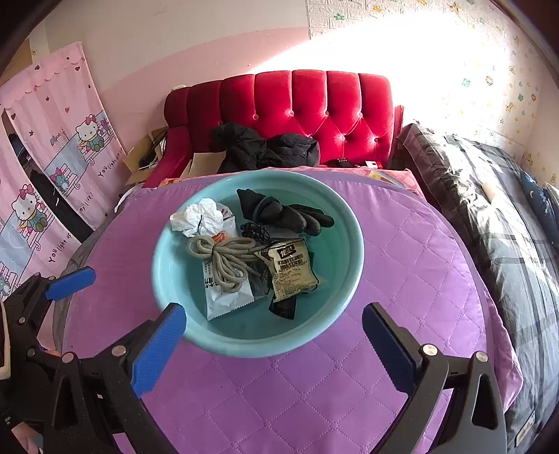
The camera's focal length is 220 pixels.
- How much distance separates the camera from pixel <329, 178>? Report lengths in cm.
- 43.9 cm.
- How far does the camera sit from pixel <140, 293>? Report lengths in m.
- 0.327 m.
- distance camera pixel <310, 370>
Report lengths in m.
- 0.239 m.
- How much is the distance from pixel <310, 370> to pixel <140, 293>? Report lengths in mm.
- 312 mm.
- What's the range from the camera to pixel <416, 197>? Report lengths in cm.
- 37.2 cm.
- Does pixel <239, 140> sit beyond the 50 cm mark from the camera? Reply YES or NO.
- YES.
